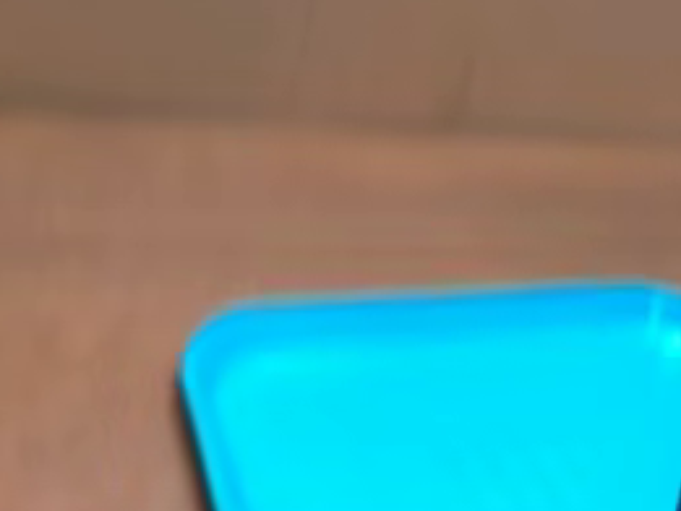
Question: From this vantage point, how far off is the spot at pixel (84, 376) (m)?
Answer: 0.366

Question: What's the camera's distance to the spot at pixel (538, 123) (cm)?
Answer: 70.8

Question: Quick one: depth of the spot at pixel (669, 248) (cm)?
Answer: 58.0

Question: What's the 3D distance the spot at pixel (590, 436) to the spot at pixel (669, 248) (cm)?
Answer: 22.8

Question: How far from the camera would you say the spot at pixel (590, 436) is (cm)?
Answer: 39.6

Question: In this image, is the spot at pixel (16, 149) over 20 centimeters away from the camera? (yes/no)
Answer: yes

